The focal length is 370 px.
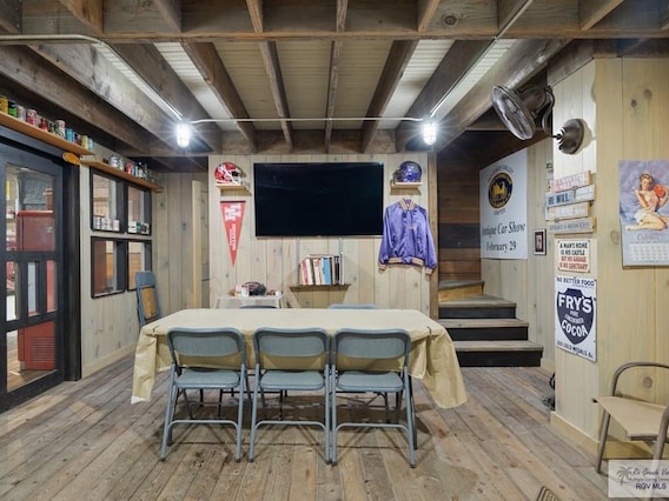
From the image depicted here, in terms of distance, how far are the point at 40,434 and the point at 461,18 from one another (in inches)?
153

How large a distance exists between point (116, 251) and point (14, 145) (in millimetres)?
1835

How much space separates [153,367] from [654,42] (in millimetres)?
3868

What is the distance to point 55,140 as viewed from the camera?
3.25m

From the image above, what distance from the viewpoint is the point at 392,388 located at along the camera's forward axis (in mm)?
2326

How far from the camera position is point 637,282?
2.37 meters

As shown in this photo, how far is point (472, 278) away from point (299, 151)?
10.3ft

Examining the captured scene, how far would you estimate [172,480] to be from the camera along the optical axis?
2.11 metres

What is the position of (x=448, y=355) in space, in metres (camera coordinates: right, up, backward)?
(0.74, -0.69, -2.46)

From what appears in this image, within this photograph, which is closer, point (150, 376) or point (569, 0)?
point (569, 0)

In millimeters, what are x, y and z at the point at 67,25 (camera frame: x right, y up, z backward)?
(-1508, 1273, -2019)

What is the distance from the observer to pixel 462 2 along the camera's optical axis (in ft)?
6.74

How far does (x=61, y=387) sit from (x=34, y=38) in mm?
3117

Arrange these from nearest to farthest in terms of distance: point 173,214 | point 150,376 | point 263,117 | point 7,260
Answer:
point 150,376 → point 7,260 → point 263,117 → point 173,214

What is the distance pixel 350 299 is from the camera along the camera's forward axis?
15.4 ft

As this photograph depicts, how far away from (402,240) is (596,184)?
93.6 inches

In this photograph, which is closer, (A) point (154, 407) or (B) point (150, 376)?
(B) point (150, 376)

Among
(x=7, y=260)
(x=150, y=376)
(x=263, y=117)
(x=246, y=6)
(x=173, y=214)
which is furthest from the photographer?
(x=173, y=214)

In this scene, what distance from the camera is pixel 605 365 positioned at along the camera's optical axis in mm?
2361

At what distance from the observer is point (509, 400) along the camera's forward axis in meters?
3.30

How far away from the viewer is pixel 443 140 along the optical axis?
14.0ft

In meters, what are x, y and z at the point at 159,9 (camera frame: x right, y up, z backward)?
(-0.91, 1.25, -1.87)

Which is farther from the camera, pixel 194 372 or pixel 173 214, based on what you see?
pixel 173 214
